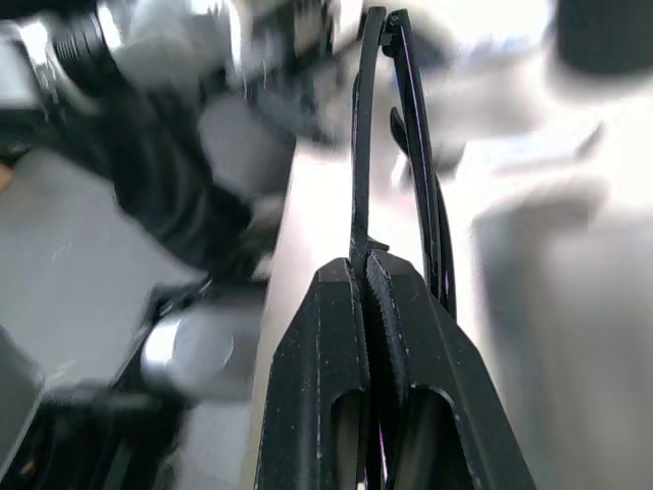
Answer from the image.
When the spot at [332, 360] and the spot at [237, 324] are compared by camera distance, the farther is the spot at [237, 324].
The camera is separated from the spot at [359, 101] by 10.8 cm.
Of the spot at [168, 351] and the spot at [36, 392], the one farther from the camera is the spot at [168, 351].
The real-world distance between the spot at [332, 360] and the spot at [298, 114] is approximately 17.3 cm.
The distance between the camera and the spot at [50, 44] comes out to 26.0 cm.
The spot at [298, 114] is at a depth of 21.1 cm.
